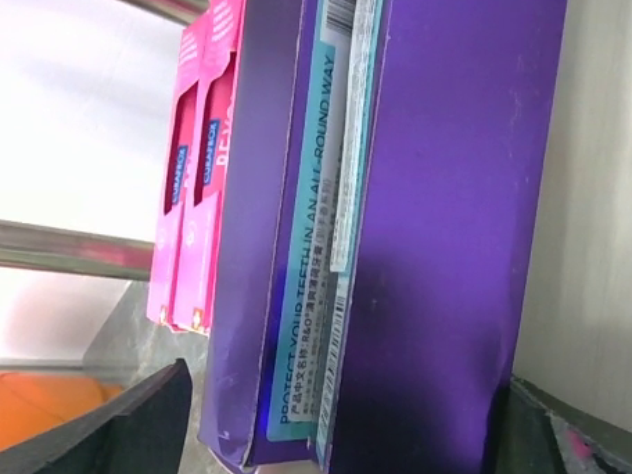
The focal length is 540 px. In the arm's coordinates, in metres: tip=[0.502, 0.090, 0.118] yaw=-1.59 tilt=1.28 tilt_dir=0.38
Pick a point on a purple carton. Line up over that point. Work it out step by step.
Purple carton: at (428, 290)
Spot straight below the gripper: (430, 382)
Offset right in the image ~ 0.038 m
Offset up in the image ~ 0.017 m
Image right, in the arm's axes = (cos(yaw), sin(yaw)) = (cos(-1.59), sin(-1.59)) = (-0.019, -1.000)
Image up, in the arm's axes = (-sin(yaw), cos(yaw)) = (1.000, -0.019)
Move = offset right * image right + offset up * image up = 0.038 * (-0.019, -1.000) + 0.017 * (1.000, -0.019) = (0.016, -0.038) m
New position = tip + move = (0.502, 0.090) + (0.016, -0.038) = (0.518, 0.052) m
Length of the move = sqrt(0.016**2 + (-0.038)**2) = 0.041 m
Lined up before moving (within 0.02 m)? 0.041 >= 0.02, so no
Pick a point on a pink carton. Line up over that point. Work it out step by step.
Pink carton: at (185, 117)
Spot straight below the gripper: (430, 382)
Offset right in the image ~ -0.131 m
Offset up in the image ~ 0.145 m
Image right, in the arm's axes = (cos(yaw), sin(yaw)) = (cos(-1.59), sin(-1.59)) = (-0.019, -1.000)
Image up, in the arm's axes = (-sin(yaw), cos(yaw)) = (1.000, -0.019)
Move = offset right * image right + offset up * image up = -0.131 * (-0.019, -1.000) + 0.145 * (1.000, -0.019) = (0.147, 0.128) m
New position = tip + move = (0.502, 0.090) + (0.147, 0.128) = (0.649, 0.218) m
Length of the move = sqrt(0.147**2 + 0.128**2) = 0.195 m
Lined up before moving (within 0.02 m)? 0.195 >= 0.02, so no
